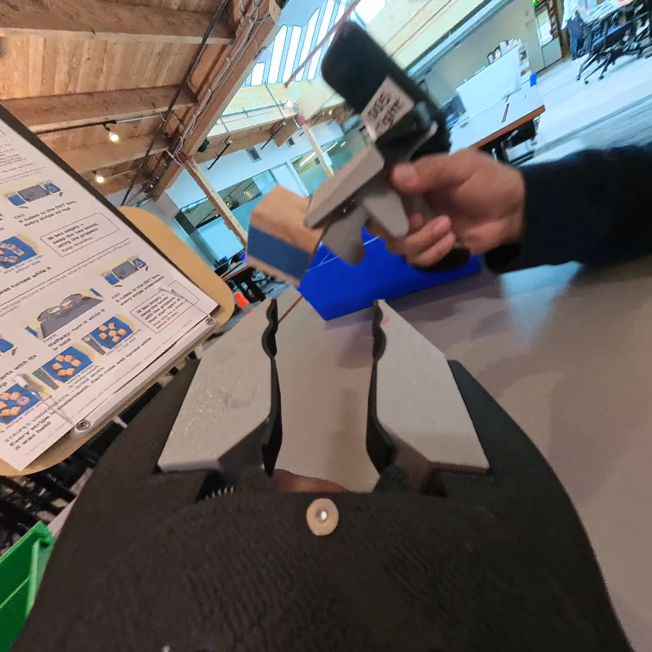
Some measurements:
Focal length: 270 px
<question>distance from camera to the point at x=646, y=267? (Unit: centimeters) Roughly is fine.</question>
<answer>23</answer>
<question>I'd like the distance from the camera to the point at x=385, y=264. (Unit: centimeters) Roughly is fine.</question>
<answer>39</answer>
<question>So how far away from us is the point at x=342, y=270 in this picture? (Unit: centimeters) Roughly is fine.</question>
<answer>42</answer>
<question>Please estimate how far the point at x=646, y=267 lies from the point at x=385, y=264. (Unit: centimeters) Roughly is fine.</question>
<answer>25</answer>
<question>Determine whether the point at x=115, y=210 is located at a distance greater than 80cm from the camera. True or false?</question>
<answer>false</answer>
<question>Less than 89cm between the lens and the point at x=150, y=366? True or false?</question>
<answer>true</answer>
